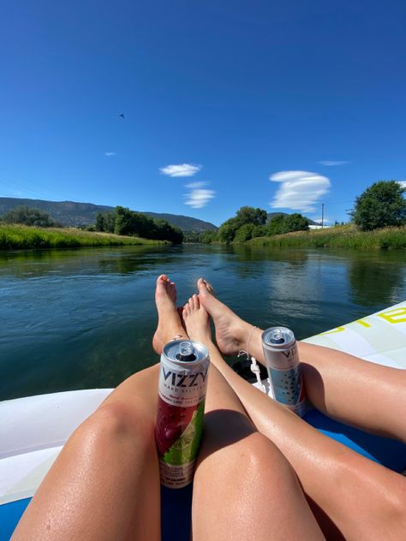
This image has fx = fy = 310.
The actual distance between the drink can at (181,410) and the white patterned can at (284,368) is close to 8.9 inches.
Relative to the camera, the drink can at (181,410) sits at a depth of 11.9 inches.
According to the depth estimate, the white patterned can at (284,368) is 18.6 inches from the camera.
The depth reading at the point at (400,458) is 17.2 inches.
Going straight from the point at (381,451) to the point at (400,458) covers 1.0 inches.
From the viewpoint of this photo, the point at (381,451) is 17.5 inches away.
